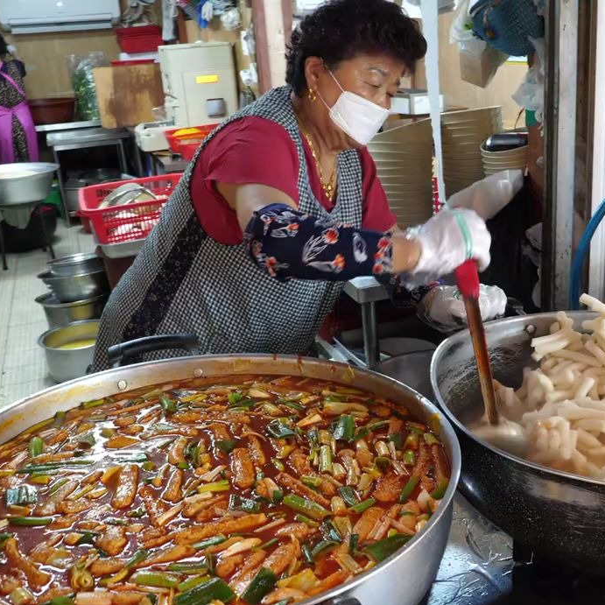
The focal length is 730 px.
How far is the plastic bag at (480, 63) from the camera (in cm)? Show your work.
Edge pixels: (458, 57), (508, 57)
Actual span ≈ 18.9 cm
Span in pixels = 508 - 458 = 50 px
Distance from the camera = focal length × actual span / span in pixels = 730 × 18.9 / 50 = 275.9 cm
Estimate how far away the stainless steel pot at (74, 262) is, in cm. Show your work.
Edge pixels: (47, 268), (102, 260)
Actual span ≈ 39.9 cm
Span in pixels = √((102 - 47)² + (268 - 260)²) = 56 px
Distance from the camera = focal length × actual span / span in pixels = 730 × 39.9 / 56 = 520.1 cm
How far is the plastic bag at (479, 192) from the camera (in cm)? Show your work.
Edge pixels: (453, 208), (521, 169)
Actual span ≈ 29.3 cm
Span in pixels = √((521 - 453)² + (208 - 169)²) = 78 px
Distance from the camera = focal length × actual span / span in pixels = 730 × 29.3 / 78 = 274.2 cm
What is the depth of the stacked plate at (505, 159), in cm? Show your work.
Edge pixels: (481, 161), (525, 159)
Actual span ≈ 17.7 cm
Span in pixels = √((525 - 481)² + (161 - 159)²) = 44 px
Distance from the camera = focal length × actual span / span in pixels = 730 × 17.7 / 44 = 293.7 cm
